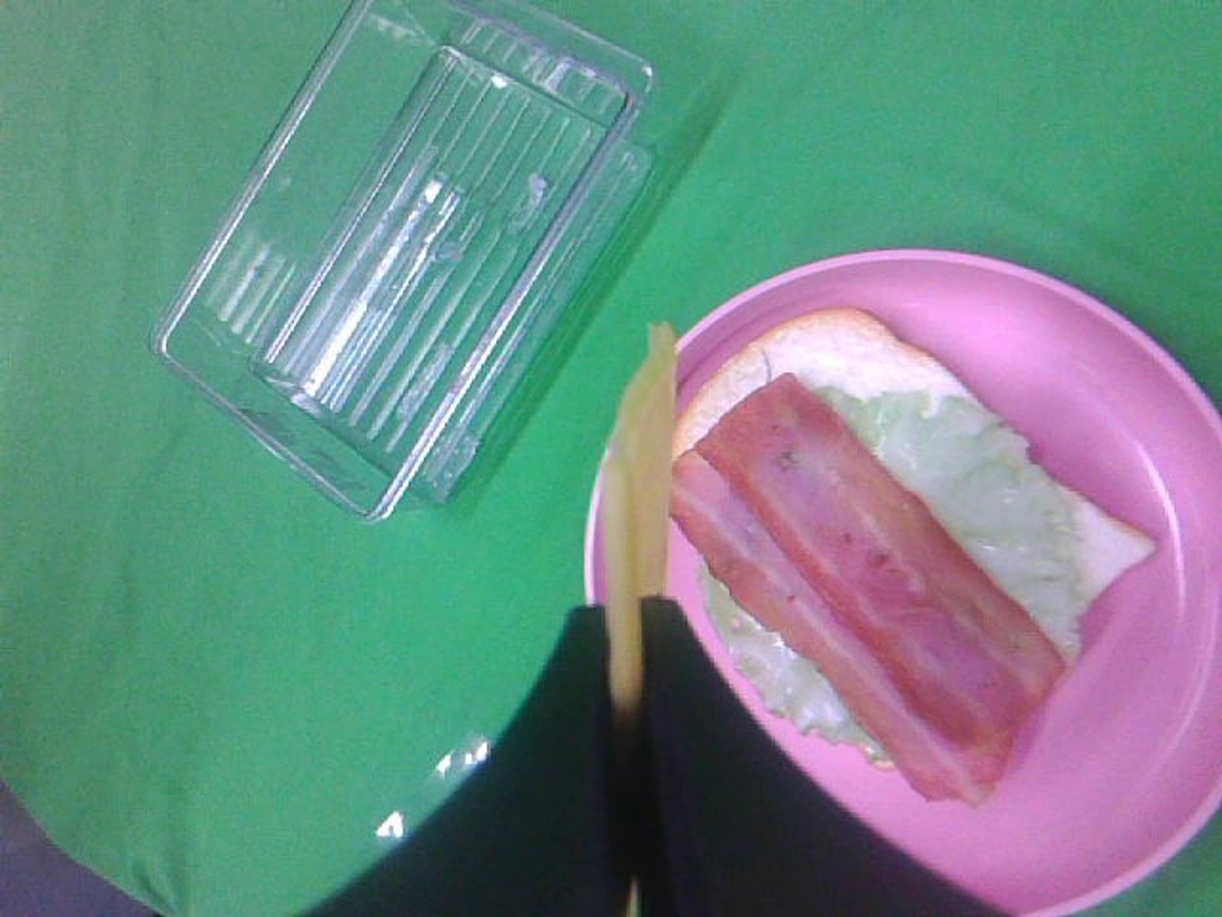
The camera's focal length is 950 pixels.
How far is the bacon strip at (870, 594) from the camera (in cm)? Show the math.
True size ≈ 13.2 cm
Edge pixels: (713, 428), (1011, 743)
Size in pixels = √((1011 - 713)² + (743 - 428)²) = 434 px
Depth = focal length · true size / size in pixels = 950 · 13.2 / 434 = 28.9 cm
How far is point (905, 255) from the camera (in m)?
0.32
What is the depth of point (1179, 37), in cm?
33.1
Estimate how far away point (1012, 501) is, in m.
0.30
